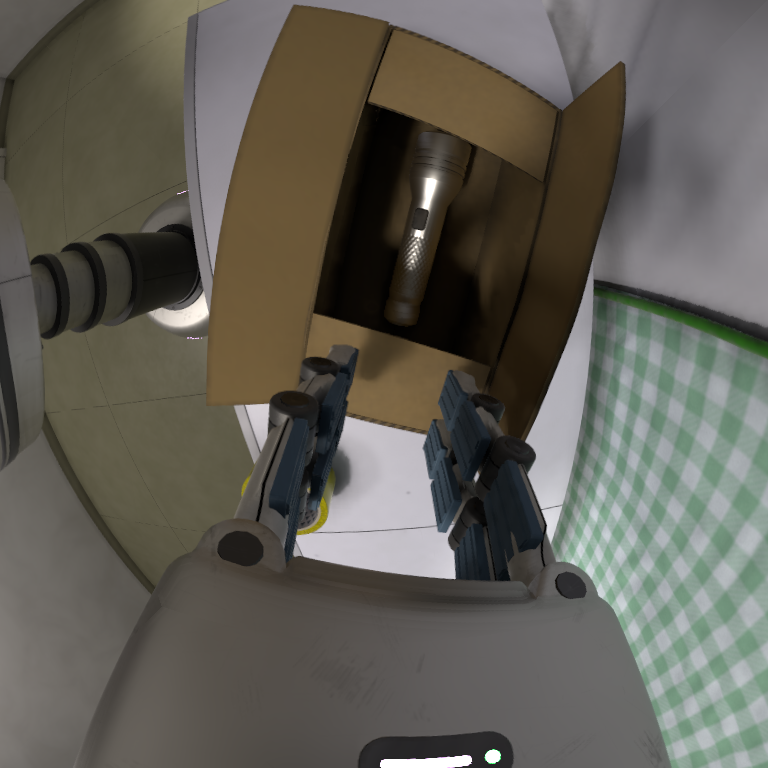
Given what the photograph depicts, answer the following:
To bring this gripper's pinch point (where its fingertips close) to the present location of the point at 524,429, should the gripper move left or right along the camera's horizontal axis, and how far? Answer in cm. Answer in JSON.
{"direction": "right", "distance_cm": 6.1}

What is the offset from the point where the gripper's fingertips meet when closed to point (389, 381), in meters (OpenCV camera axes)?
(-0.001, -0.018, 0.053)

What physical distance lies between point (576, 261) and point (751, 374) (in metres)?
0.159

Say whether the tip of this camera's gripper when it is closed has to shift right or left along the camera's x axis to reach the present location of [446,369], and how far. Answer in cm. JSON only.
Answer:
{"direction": "right", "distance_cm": 3.4}

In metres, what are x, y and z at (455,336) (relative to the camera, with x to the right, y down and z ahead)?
(0.067, -0.045, 0.303)

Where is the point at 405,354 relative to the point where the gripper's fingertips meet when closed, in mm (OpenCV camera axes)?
(9, -34, 46)

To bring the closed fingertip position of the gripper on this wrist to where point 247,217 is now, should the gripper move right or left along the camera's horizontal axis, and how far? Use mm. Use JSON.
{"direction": "left", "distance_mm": 73}

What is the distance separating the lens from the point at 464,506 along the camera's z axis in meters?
0.112

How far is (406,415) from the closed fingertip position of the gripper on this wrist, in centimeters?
6.3

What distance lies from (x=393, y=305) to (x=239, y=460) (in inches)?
49.31

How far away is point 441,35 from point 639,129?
0.204 metres

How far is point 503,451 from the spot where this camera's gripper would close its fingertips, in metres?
0.062

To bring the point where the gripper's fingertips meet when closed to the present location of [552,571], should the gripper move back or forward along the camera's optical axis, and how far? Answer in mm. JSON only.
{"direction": "back", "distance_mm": 95}

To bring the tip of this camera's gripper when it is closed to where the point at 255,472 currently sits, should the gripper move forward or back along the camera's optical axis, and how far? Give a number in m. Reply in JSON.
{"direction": "back", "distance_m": 0.076}

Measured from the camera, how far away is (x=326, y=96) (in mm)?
125

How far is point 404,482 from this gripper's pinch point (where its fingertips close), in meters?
0.248

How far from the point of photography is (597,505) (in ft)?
1.117

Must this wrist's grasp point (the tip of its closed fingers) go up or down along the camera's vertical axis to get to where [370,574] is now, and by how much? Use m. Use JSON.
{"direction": "down", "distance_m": 0.017}

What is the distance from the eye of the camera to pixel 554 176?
0.142 meters

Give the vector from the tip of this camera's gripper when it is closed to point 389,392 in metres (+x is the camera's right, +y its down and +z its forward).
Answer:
(-0.001, -0.012, 0.056)
